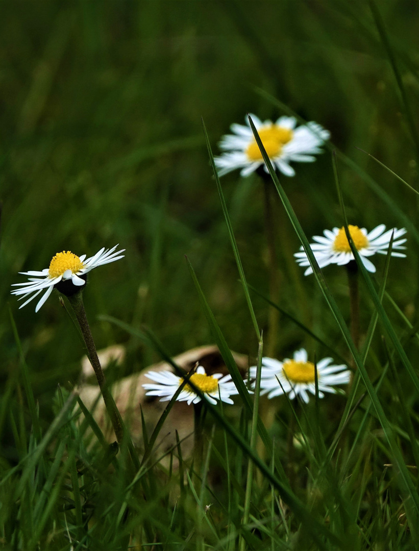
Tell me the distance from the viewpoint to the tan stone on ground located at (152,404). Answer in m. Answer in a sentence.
The distance between the lens and the tan stone on ground located at (152,404) is 0.186 m.
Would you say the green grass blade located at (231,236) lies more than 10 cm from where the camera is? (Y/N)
Y.
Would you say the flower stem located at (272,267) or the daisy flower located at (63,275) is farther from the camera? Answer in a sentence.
Between the flower stem located at (272,267) and the daisy flower located at (63,275), the one lying at greater depth is the flower stem.
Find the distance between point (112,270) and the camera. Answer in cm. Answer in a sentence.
The z-distance from the camera to point (112,270) is 26.3 cm.
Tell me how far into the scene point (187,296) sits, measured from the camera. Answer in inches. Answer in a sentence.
The estimated depth of point (187,296) from the camera is 9.5 in.
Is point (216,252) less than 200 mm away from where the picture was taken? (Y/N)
N.
